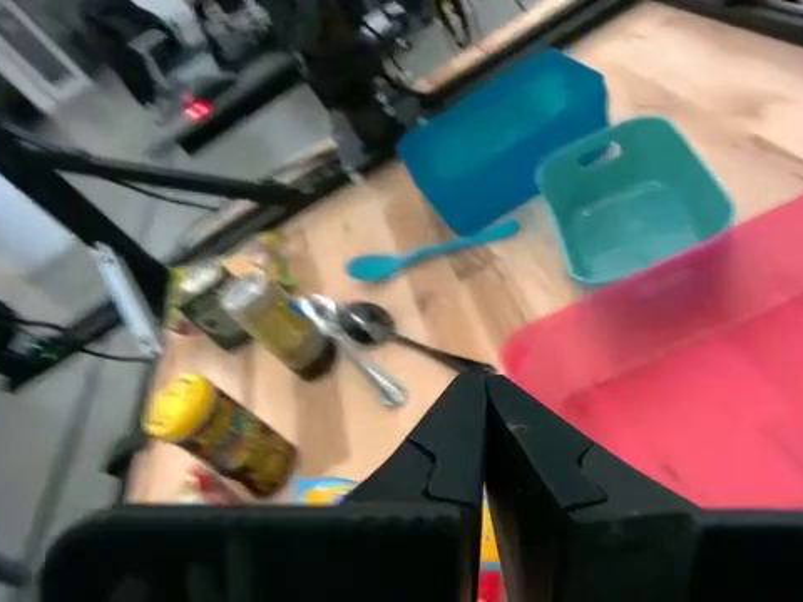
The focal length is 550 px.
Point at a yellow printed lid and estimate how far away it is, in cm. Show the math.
Location: (178, 410)
Edge pixels: (152, 435), (207, 380)
Size in the image = sqrt((207 - 152)**2 + (435 - 380)**2) = 78 px
Actual size ~ 4.9 cm
Depth = focal length * actual size / size in the image = 550 * 4.9 / 78 = 34.6 cm
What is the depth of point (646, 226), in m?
0.418
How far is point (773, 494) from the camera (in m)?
0.268
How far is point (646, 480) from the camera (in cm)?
6.4
